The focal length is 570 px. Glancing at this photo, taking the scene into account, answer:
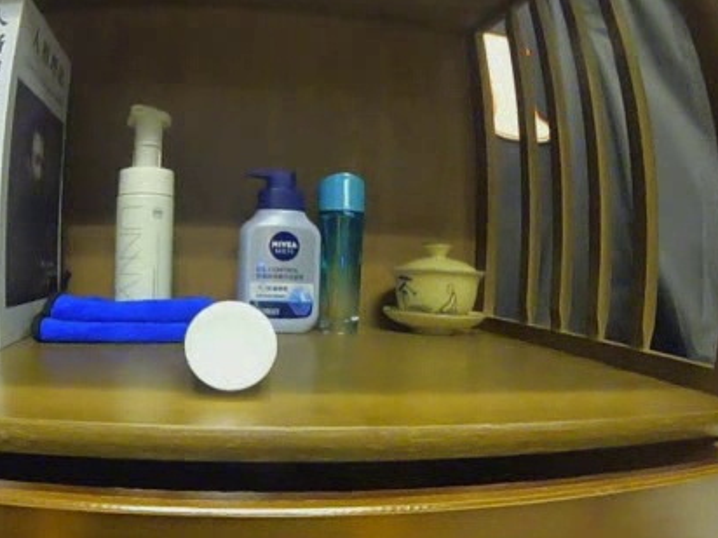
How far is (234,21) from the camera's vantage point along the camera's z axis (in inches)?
20.33

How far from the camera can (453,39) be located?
1.884 feet

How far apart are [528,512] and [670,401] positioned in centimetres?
15.3

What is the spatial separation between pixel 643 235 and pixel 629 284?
0.046 m

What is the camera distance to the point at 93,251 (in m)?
0.462

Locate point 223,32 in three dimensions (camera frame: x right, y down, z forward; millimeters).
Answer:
(-116, -275, 513)

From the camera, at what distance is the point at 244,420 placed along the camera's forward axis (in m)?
0.179

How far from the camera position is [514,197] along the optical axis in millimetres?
516

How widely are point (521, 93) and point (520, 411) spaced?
1.236 ft

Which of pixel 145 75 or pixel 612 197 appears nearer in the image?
pixel 612 197

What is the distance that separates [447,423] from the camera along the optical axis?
0.192 metres

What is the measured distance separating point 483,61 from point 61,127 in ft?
1.342

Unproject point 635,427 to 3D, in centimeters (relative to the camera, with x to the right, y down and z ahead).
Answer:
(11.9, 6.7, 21.1)

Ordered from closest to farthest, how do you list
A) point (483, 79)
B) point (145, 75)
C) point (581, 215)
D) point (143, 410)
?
point (143, 410) < point (581, 215) < point (145, 75) < point (483, 79)

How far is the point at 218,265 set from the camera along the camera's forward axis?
19.61 inches

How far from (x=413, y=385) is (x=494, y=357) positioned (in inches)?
4.61

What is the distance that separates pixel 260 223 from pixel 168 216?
0.069 meters

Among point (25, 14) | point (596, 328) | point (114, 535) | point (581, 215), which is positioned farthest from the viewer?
point (581, 215)

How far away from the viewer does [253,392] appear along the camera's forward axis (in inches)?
8.59

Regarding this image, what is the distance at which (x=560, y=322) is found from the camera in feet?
1.382

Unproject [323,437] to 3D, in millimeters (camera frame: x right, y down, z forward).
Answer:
(-10, 61, 174)

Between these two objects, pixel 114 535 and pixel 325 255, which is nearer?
pixel 114 535

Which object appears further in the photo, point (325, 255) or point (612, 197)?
point (325, 255)
